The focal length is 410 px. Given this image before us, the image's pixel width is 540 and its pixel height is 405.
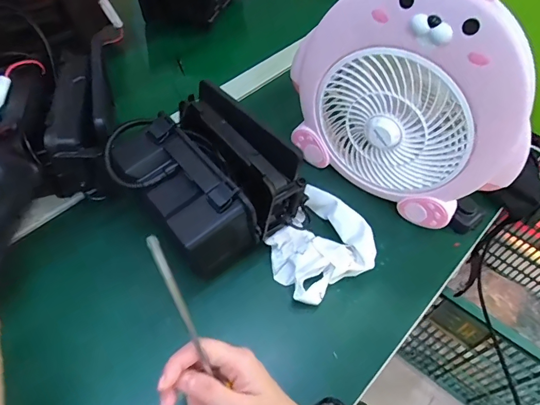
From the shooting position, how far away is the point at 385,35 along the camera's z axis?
0.412 m

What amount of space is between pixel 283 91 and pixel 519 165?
352mm

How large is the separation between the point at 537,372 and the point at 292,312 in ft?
2.047

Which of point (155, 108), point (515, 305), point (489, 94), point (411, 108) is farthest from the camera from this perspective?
point (515, 305)

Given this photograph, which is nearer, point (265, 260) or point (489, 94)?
point (489, 94)

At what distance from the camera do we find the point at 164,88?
0.833 m

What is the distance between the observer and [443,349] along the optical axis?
0.993 metres

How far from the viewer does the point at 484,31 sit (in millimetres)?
358

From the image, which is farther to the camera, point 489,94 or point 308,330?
point 308,330

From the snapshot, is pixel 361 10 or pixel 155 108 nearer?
pixel 361 10

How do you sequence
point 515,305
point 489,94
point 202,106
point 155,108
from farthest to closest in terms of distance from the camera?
point 515,305 > point 155,108 > point 202,106 > point 489,94

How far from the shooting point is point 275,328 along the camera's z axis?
0.474 meters

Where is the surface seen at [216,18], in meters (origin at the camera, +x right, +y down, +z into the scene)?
(-0.102, -0.348, 0.779)

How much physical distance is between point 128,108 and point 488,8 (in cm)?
68.5

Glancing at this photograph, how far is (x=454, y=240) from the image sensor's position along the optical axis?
521 mm

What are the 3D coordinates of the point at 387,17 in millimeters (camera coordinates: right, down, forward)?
(114, -180, 401)

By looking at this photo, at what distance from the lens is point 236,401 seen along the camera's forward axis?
32.2 centimetres

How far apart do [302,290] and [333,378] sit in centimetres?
10.1

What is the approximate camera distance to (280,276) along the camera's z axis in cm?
48.5

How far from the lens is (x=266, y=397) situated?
0.330 meters

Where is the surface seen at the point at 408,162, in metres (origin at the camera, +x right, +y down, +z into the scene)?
(0.162, -0.047, 0.482)

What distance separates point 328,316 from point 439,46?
1.000ft

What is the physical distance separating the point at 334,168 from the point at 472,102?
206 millimetres
